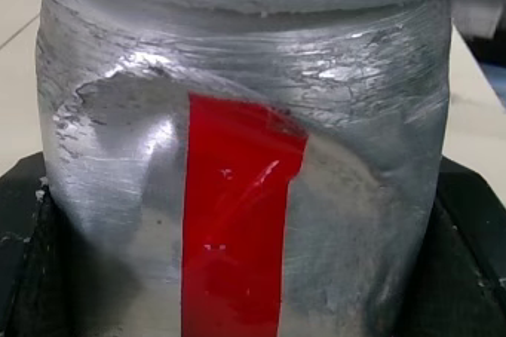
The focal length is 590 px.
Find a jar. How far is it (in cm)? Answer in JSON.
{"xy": [232, 262], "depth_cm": 6.3}
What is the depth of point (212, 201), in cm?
6.1
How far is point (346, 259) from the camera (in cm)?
6.3
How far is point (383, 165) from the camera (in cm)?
6.1
